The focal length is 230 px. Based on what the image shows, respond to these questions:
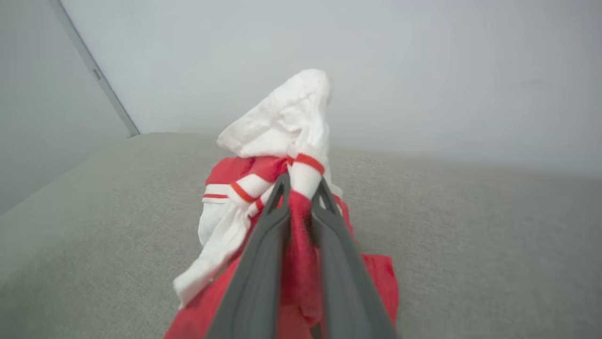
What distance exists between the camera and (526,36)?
1.040 feet

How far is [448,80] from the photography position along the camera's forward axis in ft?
1.298

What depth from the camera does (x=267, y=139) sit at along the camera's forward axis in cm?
12.4

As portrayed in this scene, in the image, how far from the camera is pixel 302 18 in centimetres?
44.2

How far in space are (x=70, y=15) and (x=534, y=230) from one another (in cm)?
128.8

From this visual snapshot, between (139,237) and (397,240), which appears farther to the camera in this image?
(139,237)

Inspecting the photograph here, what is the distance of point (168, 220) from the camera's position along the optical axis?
1.004 ft

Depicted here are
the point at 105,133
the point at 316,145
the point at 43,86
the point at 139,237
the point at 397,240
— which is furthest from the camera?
the point at 105,133

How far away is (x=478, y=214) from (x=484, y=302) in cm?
9.9

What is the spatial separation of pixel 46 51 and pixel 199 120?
55.1 cm

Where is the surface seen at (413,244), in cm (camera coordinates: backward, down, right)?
(-22.3, 7.6, 11.2)

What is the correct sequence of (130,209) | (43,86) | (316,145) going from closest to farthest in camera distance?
1. (316,145)
2. (130,209)
3. (43,86)

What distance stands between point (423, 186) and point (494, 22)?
0.919 feet

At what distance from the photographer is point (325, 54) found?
0.464 m

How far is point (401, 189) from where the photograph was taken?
0.289 meters

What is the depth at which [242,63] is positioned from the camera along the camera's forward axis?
0.562m

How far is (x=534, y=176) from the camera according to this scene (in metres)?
0.281

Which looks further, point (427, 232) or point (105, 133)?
point (105, 133)

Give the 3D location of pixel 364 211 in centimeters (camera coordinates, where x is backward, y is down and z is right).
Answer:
(-26.5, 5.1, 7.6)

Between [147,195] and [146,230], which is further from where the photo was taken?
[147,195]

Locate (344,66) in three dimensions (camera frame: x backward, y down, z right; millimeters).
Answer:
(-460, -204, 91)

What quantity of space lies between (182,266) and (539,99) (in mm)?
570

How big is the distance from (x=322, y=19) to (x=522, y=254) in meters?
0.456
